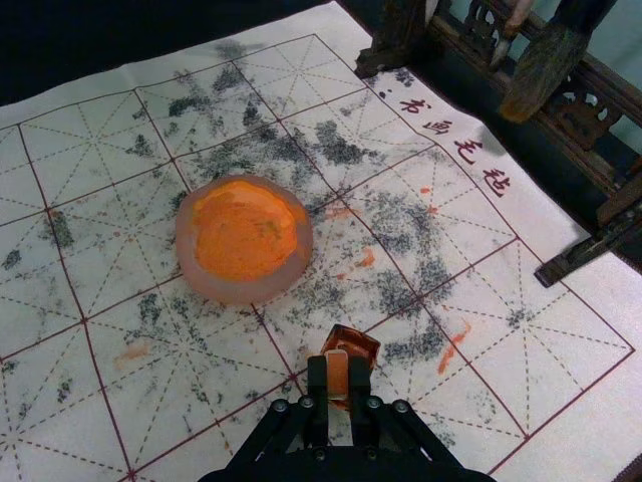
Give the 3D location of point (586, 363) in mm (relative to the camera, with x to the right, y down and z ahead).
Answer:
(169, 77, 247)

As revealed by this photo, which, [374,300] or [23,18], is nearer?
[374,300]

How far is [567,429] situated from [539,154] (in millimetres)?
220

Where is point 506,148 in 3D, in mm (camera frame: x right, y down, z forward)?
(160, -79, 335)

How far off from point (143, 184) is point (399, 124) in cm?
22.3

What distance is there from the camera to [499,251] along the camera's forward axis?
0.288 metres

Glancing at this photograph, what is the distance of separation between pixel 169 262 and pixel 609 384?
29.4 centimetres

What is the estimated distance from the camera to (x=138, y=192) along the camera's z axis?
0.998ft

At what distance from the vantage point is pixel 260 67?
1.271 feet

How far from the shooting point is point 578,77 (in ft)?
0.816

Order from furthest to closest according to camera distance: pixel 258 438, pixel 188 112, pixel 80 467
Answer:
pixel 188 112 > pixel 80 467 > pixel 258 438

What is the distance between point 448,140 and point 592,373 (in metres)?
0.200

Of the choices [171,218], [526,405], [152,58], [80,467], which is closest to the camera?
[80,467]

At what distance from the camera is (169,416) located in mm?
223

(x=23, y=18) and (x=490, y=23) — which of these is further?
(x=23, y=18)

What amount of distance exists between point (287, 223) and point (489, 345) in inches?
6.10

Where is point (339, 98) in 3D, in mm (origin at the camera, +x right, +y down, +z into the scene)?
(20, -133, 369)

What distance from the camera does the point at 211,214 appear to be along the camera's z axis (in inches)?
11.00

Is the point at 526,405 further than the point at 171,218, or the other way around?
the point at 171,218

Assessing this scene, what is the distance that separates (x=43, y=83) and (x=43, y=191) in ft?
0.421

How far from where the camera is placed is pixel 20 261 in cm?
26.8

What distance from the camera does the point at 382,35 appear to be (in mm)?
359

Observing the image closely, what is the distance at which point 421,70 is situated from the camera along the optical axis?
394mm
